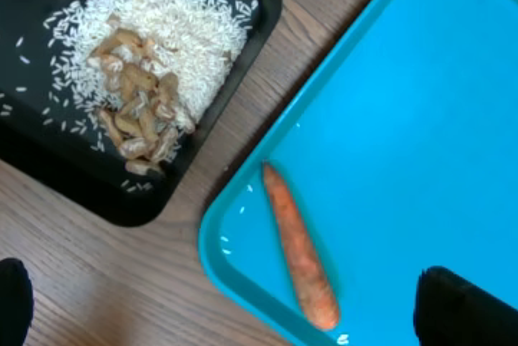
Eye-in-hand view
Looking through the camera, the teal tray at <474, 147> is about 0.337 metres away.
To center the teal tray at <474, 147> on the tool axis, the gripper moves 0.181 metres to the right and 0.094 metres down.
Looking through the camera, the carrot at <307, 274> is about 0.320 metres away.
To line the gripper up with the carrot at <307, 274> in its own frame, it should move 0.057 metres to the right and 0.164 metres down.
